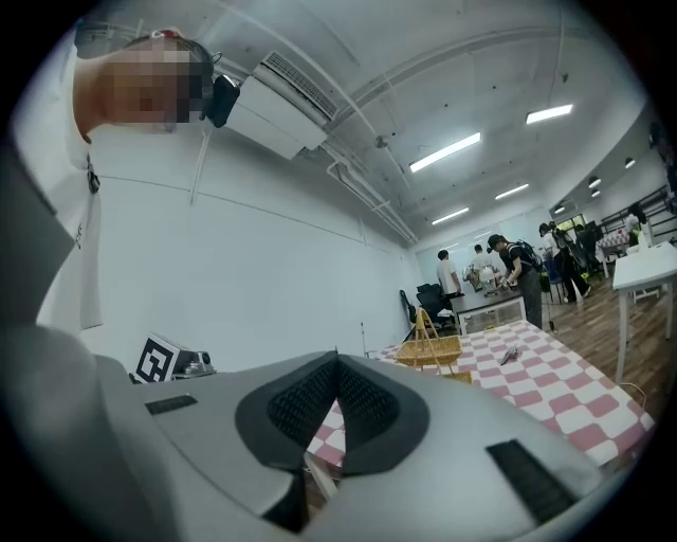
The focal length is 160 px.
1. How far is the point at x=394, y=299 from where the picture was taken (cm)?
About 313.9 cm
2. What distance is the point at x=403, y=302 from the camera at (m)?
About 3.577 m
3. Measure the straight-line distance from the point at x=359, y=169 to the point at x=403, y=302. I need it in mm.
About 2989 mm
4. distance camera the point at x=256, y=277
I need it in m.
About 1.146 m
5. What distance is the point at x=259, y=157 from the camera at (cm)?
About 151.2 cm
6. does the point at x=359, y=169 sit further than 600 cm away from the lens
Nope
